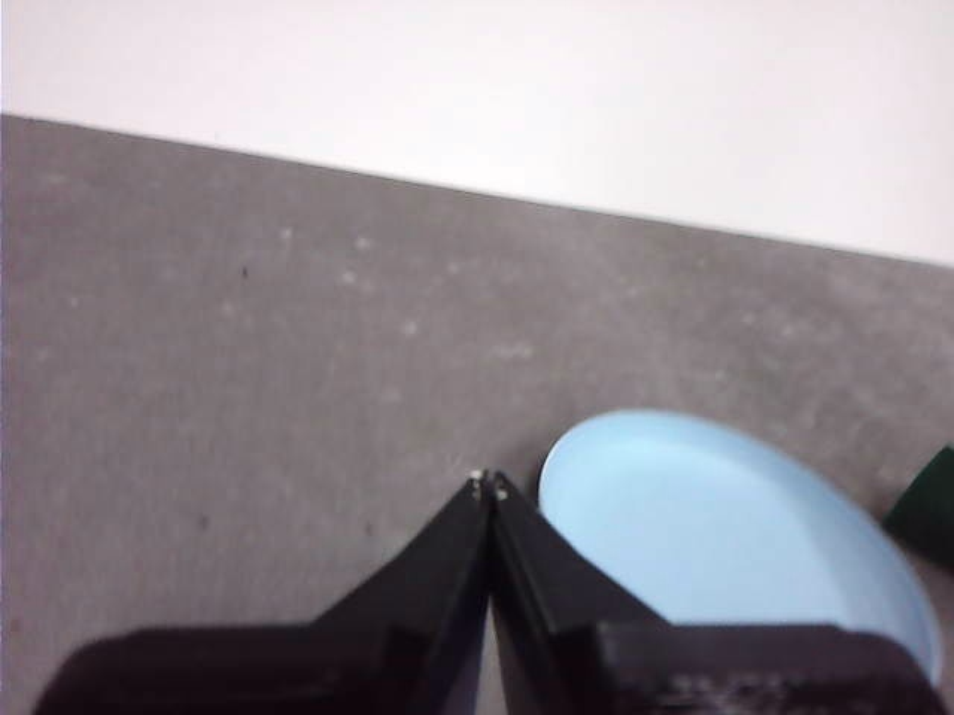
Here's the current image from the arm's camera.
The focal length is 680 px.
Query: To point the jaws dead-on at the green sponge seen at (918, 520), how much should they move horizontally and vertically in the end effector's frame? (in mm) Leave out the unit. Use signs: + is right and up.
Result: (260, -164)
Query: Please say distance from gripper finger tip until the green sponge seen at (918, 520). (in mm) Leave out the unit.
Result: 388
